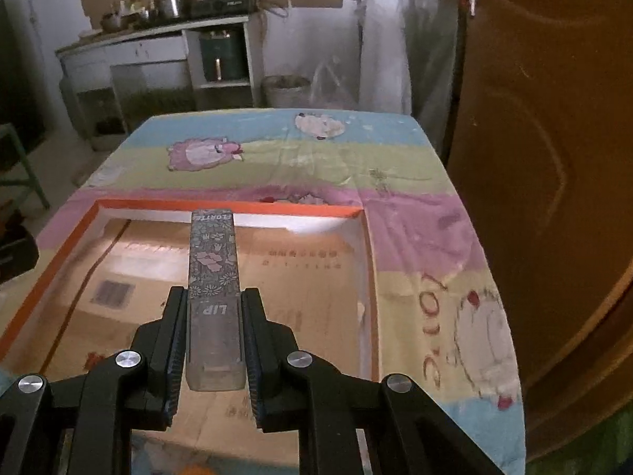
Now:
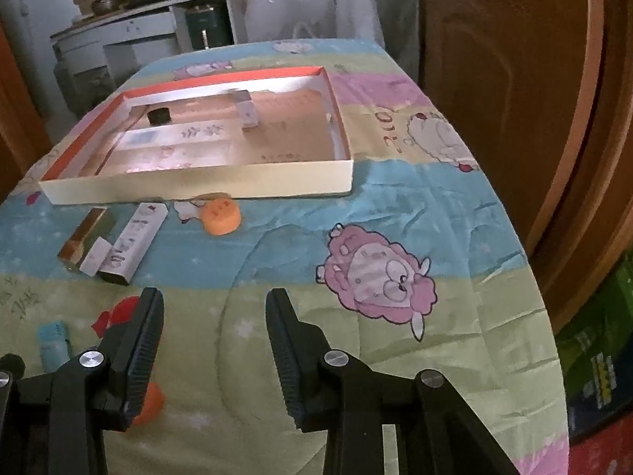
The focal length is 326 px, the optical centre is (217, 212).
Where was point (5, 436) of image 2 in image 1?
on the gripper
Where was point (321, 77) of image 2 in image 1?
[358, 221]
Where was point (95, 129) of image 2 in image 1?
[59, 265]
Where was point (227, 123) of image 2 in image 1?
hidden
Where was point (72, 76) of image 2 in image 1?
[76, 94]
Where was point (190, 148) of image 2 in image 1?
hidden
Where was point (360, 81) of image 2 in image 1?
[404, 214]
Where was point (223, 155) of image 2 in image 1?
hidden
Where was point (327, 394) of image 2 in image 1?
on the gripper
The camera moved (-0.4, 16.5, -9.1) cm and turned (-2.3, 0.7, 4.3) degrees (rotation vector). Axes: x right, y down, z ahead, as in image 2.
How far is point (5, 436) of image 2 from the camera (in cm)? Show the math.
In image 1: it moves with the camera, so can't triangulate
Depth by eye ≈ 4.6 cm
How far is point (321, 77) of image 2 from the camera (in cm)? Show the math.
In image 1: (358, 221)
Lens distortion: too large to triangulate
Depth by eye ≈ 38.4 cm
